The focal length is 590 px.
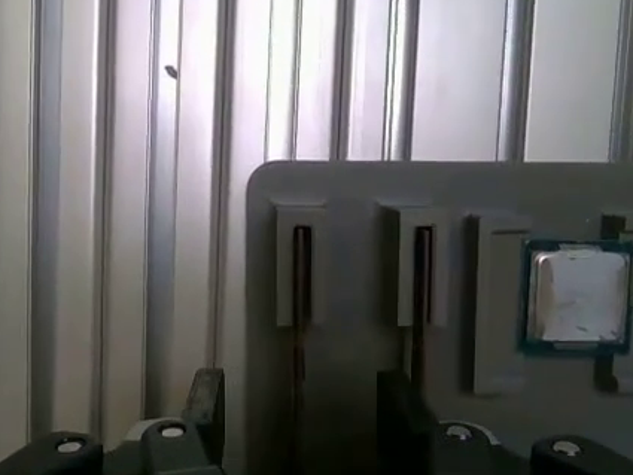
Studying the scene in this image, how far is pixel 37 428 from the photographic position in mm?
198

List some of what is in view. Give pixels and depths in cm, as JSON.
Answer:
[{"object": "processor chip", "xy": [580, 294], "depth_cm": 19.5}, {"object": "grey parts holder", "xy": [496, 197], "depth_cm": 19.8}, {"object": "ram", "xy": [298, 294], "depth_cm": 17.5}]

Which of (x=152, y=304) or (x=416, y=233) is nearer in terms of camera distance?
(x=416, y=233)

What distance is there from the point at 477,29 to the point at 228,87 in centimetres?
8.6

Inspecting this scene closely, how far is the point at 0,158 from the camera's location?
188 millimetres

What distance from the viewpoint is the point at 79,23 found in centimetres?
18.7

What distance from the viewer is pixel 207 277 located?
0.20 metres

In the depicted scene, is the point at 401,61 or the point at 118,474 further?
the point at 401,61

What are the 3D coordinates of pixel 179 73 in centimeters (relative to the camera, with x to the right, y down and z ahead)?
(-4.6, -5.5, 19.3)

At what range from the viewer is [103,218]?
0.637 ft

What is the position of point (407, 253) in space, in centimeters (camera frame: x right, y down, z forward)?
(2.6, 0.5, 17.7)

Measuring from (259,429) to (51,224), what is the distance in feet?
0.33

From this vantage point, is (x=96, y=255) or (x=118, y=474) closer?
(x=118, y=474)

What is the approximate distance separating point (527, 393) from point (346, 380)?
6.2 cm

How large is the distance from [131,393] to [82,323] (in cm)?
3.0

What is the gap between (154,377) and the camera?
20.1cm

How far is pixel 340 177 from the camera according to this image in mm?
194

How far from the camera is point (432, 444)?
4.34 inches
